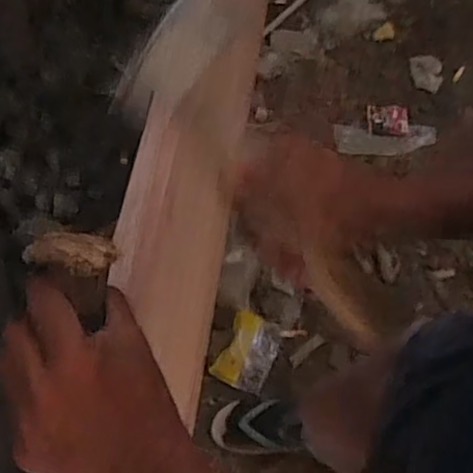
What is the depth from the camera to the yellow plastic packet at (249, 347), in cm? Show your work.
Edges: (264, 319), (230, 387)
True size across the line of sight ≈ 18.8 cm
Apparent size = √((264 - 230)² + (387 - 319)²) = 76 px
Focal length ≈ 620 px
Depth = focal length · true size / apparent size = 620 · 18.8 / 76 = 153.4 cm
